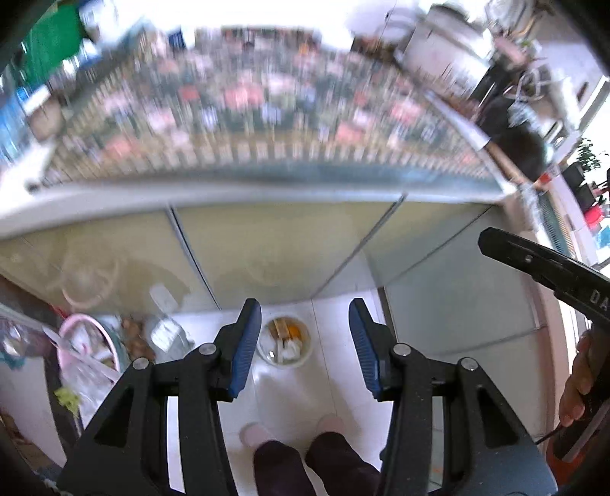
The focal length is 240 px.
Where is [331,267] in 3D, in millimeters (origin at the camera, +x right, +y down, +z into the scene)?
(69, 54, 592)

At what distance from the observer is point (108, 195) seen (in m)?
0.175

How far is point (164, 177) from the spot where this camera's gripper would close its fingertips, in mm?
174

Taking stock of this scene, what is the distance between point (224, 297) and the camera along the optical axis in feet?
2.132

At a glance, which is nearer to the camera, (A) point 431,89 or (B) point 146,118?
(B) point 146,118

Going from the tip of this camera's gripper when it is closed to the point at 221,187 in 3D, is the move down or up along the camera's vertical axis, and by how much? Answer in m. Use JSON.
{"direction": "up", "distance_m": 0.093}

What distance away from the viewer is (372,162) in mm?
239

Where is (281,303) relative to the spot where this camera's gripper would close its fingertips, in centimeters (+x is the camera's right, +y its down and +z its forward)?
(-9.0, 18.2, 74.5)

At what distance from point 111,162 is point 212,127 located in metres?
0.115

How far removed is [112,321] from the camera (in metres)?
0.635

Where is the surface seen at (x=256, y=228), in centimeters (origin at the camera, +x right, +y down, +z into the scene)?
(-7.1, -2.6, 33.4)

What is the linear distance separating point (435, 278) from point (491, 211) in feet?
0.977

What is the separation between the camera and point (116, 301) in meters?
0.515

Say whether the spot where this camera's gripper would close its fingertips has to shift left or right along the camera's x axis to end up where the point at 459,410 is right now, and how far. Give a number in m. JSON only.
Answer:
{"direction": "right", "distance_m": 0.046}

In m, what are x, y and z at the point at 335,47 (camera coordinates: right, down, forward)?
(0.081, -0.529, 0.452)

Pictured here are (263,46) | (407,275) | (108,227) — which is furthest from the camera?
(407,275)

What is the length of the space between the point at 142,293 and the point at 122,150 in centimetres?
43.9

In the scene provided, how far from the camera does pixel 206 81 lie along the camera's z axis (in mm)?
259

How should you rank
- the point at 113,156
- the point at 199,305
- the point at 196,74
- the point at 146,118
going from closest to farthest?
the point at 113,156, the point at 146,118, the point at 196,74, the point at 199,305

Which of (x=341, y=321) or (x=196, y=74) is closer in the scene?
(x=196, y=74)

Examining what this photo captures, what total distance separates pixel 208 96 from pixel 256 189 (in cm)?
15.7

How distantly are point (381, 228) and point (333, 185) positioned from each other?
220 mm

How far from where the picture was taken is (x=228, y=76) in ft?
0.907

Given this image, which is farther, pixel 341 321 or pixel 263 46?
pixel 341 321

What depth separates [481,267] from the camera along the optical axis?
1.576 feet

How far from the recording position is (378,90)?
1.197 feet

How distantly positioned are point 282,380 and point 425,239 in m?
0.674
